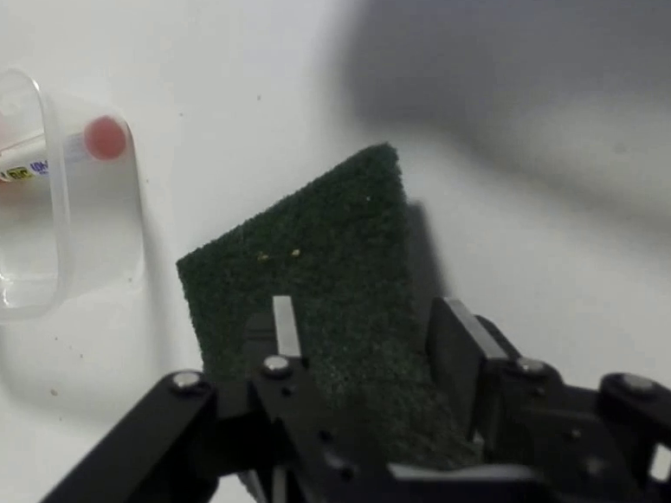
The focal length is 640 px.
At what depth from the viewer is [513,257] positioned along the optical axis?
0.203m

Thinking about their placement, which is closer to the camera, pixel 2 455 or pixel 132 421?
pixel 132 421

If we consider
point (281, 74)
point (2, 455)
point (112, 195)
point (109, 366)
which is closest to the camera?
point (281, 74)

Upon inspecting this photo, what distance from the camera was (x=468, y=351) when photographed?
150mm

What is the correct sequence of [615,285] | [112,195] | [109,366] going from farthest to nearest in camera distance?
[109,366]
[112,195]
[615,285]

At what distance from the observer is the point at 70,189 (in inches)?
10.09

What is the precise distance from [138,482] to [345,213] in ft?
0.443

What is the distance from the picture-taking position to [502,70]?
199 millimetres

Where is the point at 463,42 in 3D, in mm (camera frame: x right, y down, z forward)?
(39, -65, 204)

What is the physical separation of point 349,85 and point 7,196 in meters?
0.242

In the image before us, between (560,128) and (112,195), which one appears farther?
(112,195)

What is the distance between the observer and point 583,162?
0.190m

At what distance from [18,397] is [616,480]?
373 millimetres

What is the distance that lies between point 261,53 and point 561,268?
136 mm

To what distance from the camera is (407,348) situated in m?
0.200

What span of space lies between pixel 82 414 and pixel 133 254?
110 millimetres

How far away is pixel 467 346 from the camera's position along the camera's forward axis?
0.151 metres

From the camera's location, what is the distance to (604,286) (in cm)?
19.1

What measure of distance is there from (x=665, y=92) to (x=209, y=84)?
165 millimetres

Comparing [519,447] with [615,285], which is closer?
[519,447]

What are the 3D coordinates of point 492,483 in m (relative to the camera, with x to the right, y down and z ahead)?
(0.025, 0.037, 0.103)

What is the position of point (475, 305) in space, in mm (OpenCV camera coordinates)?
(45, 17, 211)

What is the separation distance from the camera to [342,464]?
0.302 ft
